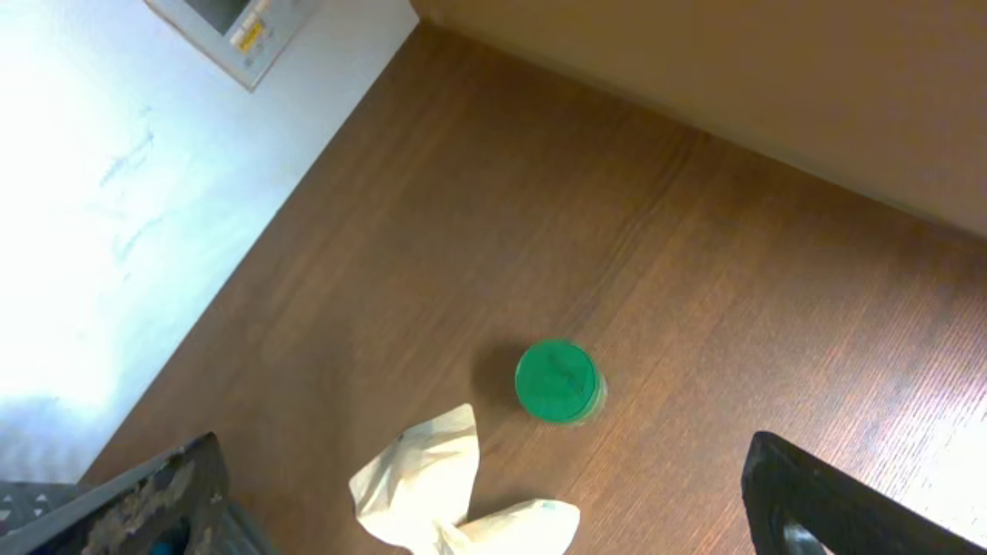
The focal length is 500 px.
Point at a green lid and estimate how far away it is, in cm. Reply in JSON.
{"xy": [557, 378], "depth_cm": 40.0}
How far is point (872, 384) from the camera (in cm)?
40.5
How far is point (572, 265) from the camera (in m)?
0.513
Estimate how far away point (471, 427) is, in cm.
48.1
